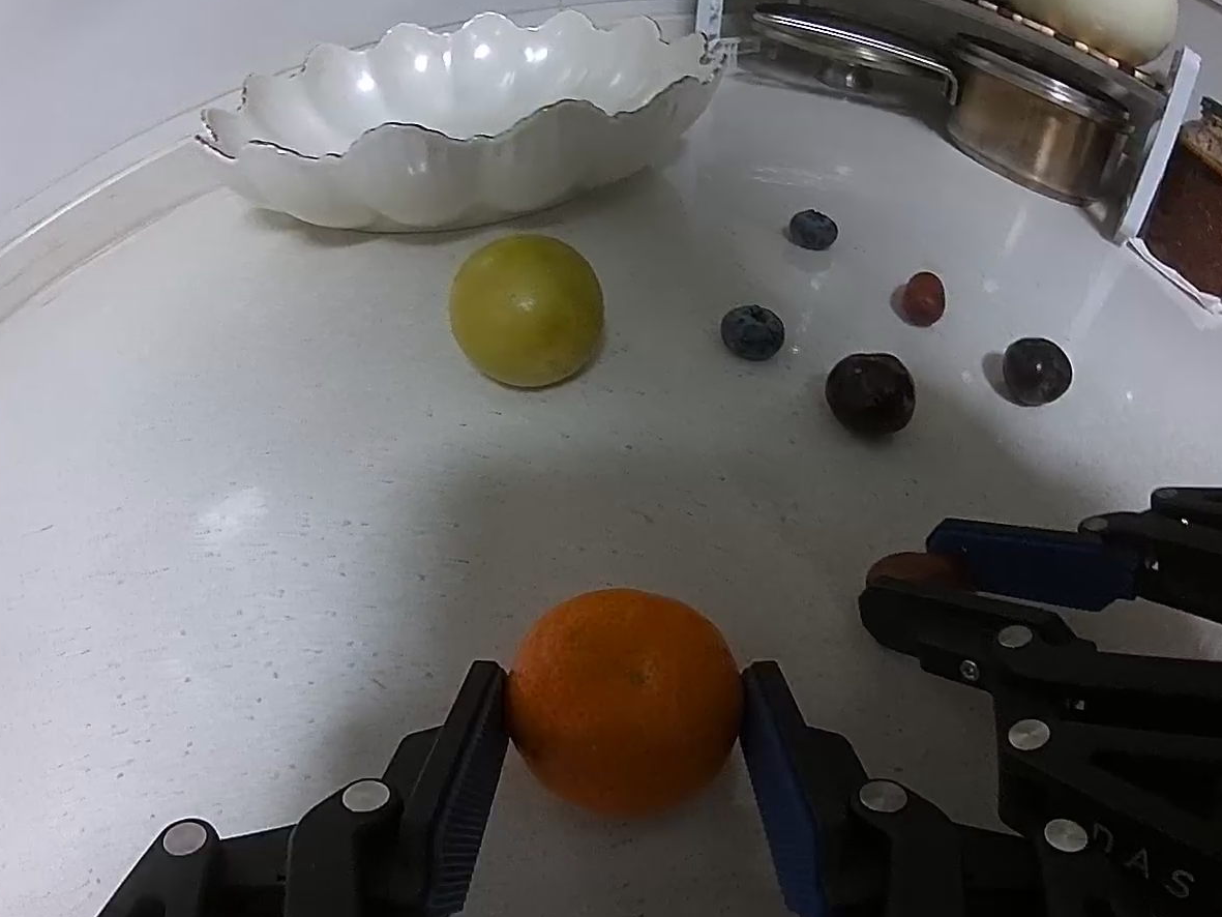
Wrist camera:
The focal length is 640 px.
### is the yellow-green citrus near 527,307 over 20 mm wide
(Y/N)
Y

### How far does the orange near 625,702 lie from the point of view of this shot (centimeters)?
10.3 cm or so.

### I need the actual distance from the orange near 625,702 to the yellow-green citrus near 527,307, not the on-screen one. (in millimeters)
About 120 mm, straight-line.

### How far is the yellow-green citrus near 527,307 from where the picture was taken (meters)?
I'd say 0.176 m.

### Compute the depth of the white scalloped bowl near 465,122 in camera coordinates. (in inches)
I'd estimate 13.8 in.

